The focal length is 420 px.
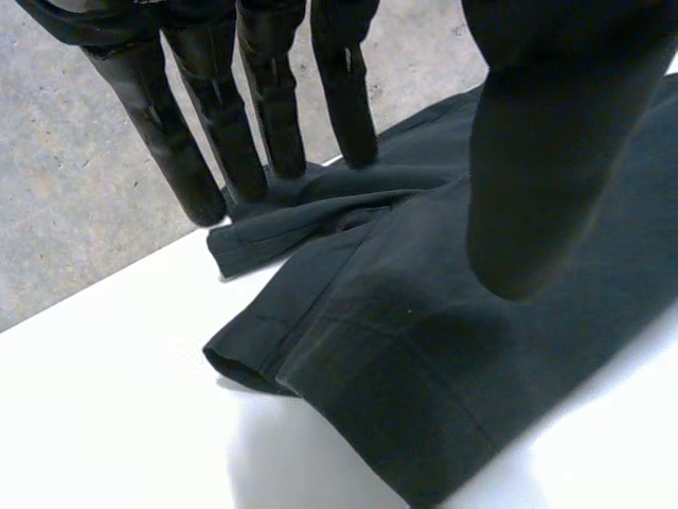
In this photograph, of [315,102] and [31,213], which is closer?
[31,213]

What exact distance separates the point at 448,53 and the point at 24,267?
0.773 metres

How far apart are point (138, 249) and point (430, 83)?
0.582 m

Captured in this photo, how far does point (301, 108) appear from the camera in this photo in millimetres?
675

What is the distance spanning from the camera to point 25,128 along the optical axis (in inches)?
20.95

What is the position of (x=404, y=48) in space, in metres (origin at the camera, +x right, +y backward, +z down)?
(0.113, -0.726, -0.368)

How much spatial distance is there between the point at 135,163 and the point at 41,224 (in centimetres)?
14.7

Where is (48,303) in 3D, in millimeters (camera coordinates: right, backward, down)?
(-416, -588, 65)

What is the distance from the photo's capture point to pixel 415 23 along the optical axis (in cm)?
72.5

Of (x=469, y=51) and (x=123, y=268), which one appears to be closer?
(x=123, y=268)

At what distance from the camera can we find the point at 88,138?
562mm

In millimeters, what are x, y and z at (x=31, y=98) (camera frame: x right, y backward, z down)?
(-395, -528, -205)

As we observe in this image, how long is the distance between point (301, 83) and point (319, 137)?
0.292 ft

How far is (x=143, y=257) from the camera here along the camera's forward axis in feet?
2.042

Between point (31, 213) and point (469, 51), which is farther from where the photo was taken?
point (469, 51)

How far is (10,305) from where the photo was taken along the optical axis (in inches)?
22.32

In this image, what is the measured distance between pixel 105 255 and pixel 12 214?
0.121m

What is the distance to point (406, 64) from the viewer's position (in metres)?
0.735

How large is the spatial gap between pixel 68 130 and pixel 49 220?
0.124m

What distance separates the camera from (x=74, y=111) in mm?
549

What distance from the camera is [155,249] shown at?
2.060 ft
